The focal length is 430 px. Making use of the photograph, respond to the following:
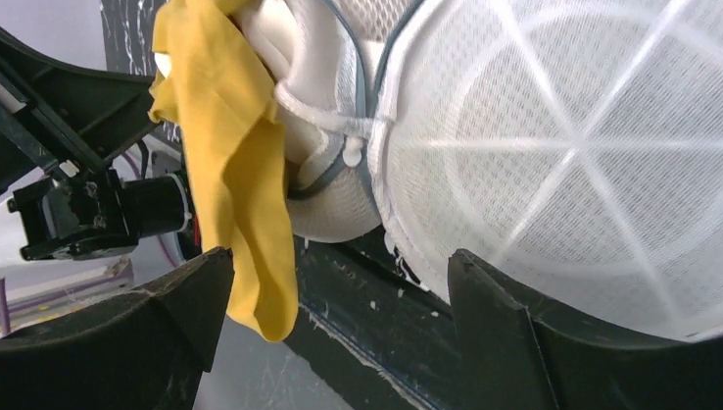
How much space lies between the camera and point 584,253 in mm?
145

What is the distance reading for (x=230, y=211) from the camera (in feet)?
0.575

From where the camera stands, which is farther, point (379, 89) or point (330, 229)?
point (330, 229)

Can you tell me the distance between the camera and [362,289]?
0.295 m

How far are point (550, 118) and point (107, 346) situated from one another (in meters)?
0.137

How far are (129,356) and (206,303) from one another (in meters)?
0.041

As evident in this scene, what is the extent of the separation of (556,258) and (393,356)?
163mm

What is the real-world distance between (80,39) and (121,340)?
678mm

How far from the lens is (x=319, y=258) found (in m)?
0.324

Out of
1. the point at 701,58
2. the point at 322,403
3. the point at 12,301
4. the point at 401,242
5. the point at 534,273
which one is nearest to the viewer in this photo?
the point at 701,58

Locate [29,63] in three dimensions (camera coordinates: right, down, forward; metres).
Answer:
(-0.196, -0.084, 0.248)

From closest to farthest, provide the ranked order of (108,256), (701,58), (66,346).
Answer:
(66,346)
(701,58)
(108,256)

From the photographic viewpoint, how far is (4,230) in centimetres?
37.2

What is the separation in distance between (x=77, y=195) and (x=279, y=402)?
268 millimetres

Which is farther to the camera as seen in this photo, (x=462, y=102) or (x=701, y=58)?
(x=462, y=102)

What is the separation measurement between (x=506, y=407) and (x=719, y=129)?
0.327ft

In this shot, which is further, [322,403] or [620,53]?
[322,403]

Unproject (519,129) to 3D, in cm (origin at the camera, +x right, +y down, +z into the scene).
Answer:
(5.5, -2.6, 14.7)

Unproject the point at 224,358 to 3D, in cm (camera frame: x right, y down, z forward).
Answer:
(-16.1, 18.0, 49.7)

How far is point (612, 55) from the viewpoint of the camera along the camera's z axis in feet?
0.419

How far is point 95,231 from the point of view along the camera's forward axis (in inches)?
14.76

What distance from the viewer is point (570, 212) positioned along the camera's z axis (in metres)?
0.144

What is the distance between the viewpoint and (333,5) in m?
0.165
